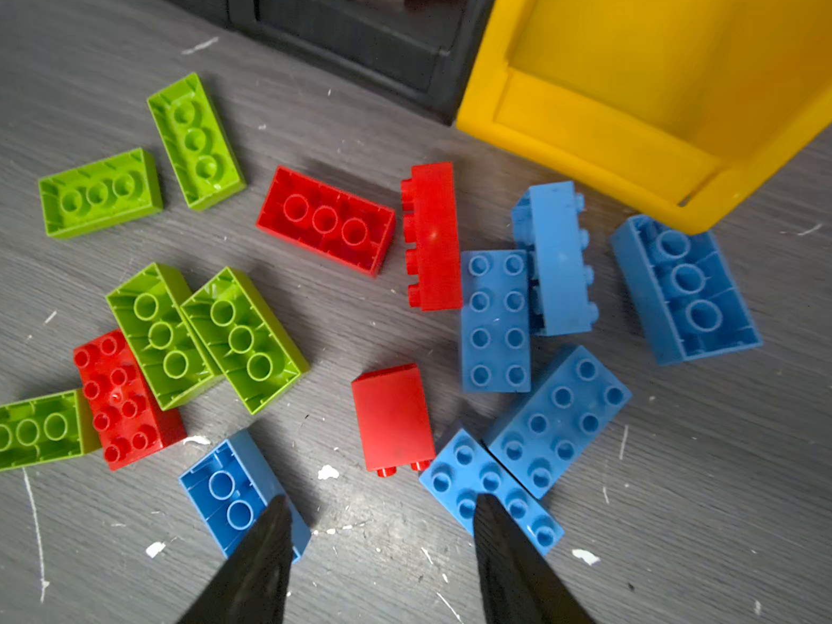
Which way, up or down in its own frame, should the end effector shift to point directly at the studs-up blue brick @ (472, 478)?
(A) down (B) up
A
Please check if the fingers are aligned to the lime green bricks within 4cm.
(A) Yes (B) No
B
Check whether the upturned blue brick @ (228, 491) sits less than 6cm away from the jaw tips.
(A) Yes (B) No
B
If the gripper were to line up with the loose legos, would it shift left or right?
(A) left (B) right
B
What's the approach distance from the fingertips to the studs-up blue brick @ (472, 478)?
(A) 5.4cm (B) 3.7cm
A
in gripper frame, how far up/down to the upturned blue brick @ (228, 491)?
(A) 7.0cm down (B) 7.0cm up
A
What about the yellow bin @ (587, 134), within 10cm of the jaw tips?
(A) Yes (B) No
B
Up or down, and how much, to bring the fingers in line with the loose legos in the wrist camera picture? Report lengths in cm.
0.7cm up
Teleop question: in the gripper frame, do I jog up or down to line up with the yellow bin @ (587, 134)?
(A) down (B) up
B
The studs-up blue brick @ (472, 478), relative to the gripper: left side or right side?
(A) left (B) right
B
